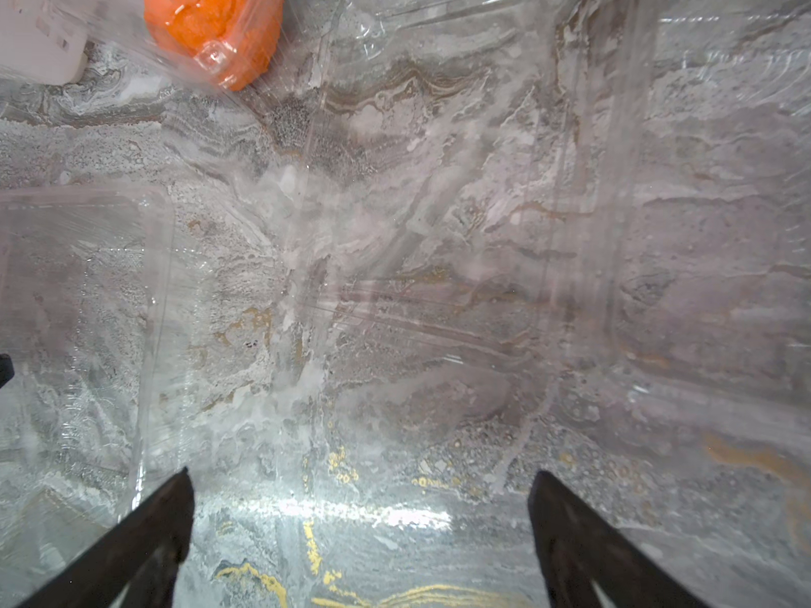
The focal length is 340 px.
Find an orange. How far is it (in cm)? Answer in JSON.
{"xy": [225, 32], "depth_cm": 16.3}
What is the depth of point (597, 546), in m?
0.07
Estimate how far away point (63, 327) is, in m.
0.23
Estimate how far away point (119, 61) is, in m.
0.24
